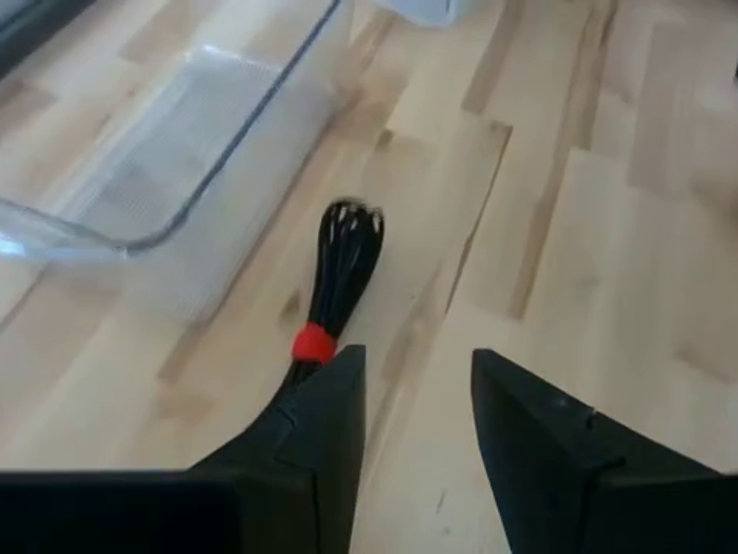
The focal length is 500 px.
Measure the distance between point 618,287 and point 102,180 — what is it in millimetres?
335

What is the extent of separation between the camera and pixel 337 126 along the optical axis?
358 mm

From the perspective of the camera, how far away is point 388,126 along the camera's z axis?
0.36m

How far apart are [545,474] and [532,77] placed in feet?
1.29

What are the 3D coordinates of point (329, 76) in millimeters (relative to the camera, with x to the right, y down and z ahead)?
(-30, -155, 385)

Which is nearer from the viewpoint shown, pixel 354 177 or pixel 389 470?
pixel 389 470

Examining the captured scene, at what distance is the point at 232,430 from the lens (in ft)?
0.82

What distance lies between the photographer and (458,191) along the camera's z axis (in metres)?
0.34

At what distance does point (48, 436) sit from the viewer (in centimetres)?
24.4

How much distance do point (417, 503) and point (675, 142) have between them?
1.067 ft

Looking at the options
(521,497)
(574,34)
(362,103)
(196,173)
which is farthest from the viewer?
(574,34)

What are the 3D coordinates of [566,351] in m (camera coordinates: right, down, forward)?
(0.113, 0.043, 0.282)

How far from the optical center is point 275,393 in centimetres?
25.1

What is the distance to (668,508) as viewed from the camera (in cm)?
4.5

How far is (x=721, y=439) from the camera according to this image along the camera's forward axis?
26.2cm

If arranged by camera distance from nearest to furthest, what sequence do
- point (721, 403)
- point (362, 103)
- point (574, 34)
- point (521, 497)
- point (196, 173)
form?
point (521, 497) → point (721, 403) → point (196, 173) → point (362, 103) → point (574, 34)

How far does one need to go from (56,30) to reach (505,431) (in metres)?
0.46

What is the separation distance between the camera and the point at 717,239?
1.076 ft

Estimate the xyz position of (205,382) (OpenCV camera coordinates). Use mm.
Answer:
(-86, 55, 262)

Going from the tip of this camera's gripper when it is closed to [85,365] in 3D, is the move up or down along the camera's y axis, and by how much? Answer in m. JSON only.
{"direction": "down", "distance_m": 0.027}

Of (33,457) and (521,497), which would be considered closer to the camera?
(521,497)

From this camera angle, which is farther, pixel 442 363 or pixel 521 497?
pixel 442 363

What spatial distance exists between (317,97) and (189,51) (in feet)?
0.36

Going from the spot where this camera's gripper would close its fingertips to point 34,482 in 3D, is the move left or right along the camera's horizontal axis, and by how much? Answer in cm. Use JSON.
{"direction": "left", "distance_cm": 3.6}

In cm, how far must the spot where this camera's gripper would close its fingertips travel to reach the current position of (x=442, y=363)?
17.0

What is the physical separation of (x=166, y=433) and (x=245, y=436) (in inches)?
8.15

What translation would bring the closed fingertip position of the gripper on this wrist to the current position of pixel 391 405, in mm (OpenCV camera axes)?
(0, 48, 152)
